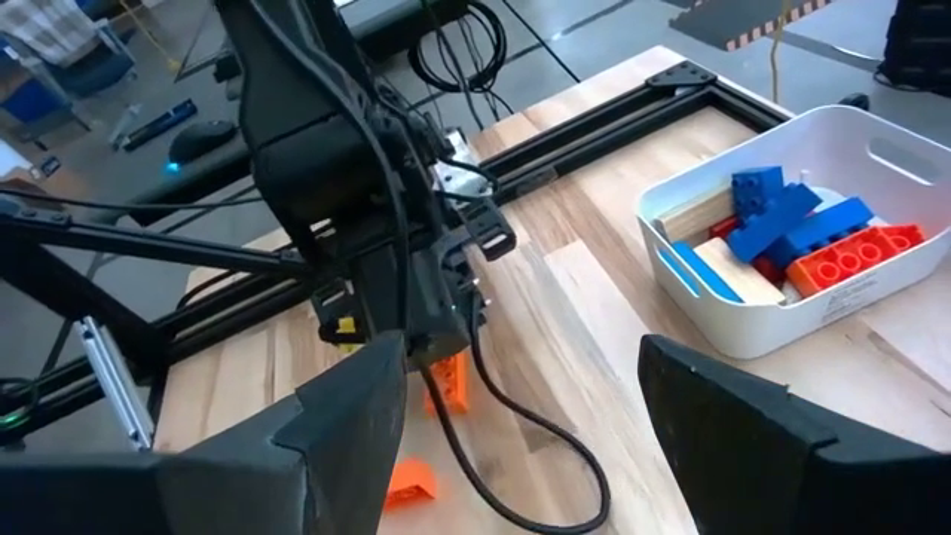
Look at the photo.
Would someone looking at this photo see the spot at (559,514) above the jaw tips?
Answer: No.
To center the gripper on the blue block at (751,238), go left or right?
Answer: Right, I think.
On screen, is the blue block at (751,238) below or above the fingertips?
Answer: The blue block at (751,238) appears above the fingertips in the photo.
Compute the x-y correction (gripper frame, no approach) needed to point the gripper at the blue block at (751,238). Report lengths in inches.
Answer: You'd move 7.6 inches to the right and 1.9 inches down.
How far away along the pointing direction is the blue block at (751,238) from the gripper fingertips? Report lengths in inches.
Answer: 10.0 inches more.
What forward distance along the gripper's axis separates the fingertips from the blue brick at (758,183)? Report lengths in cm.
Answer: Looks like 28.7 centimeters.
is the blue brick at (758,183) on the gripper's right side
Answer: yes
